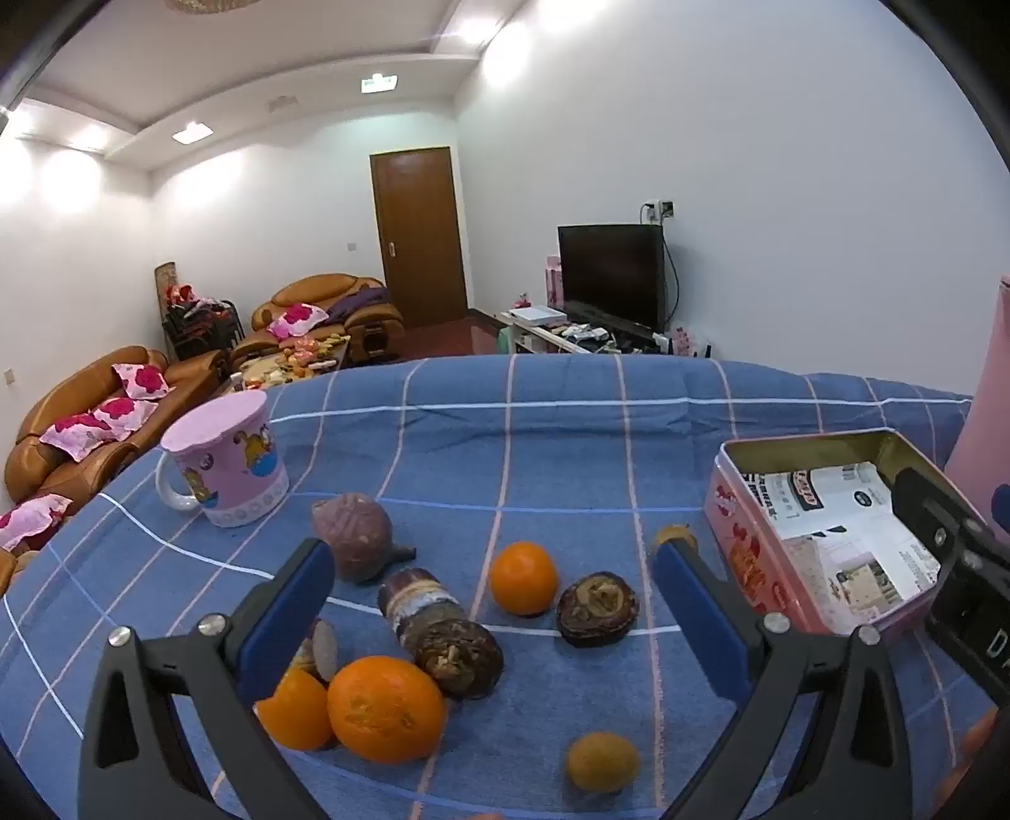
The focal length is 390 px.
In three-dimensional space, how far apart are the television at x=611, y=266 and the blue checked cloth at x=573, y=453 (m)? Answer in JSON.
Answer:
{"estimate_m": 1.574}
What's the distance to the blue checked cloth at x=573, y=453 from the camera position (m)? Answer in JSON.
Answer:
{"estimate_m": 0.281}
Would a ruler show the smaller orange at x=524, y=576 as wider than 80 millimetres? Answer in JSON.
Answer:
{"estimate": false}
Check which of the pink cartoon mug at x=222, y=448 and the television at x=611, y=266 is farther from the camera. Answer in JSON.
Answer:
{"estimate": "television"}
